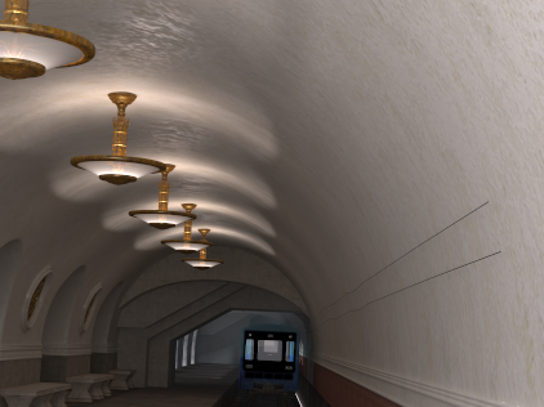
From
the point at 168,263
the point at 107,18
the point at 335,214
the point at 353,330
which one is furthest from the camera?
the point at 168,263

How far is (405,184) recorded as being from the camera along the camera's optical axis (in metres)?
7.52

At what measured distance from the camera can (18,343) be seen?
1973 centimetres

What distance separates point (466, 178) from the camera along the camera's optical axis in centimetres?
572

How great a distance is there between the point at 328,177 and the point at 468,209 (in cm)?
504

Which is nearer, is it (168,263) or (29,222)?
(29,222)

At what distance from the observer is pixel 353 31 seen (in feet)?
20.5

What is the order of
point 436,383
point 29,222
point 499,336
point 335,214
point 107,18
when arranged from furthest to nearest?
1. point 29,222
2. point 335,214
3. point 107,18
4. point 436,383
5. point 499,336

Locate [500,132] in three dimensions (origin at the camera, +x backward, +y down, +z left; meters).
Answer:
(-4.76, -0.29, -0.94)

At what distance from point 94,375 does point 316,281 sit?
7525 millimetres

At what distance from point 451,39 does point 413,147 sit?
1.91 m

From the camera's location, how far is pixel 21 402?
18.4m

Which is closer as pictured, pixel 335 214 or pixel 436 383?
pixel 436 383

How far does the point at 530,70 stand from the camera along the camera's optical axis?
13.3 ft

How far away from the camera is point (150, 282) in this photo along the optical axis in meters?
31.1

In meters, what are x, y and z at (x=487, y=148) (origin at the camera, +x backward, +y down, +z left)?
(-5.07, -0.24, -0.95)

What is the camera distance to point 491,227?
18.0 feet

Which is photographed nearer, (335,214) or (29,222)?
(335,214)

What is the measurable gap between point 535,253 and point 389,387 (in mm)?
6477

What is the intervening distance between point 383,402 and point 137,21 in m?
4.91

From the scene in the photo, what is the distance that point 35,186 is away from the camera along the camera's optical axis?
1551 cm

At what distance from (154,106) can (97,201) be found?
6509 mm

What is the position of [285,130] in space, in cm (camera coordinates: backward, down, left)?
(-1077, -68, -13)
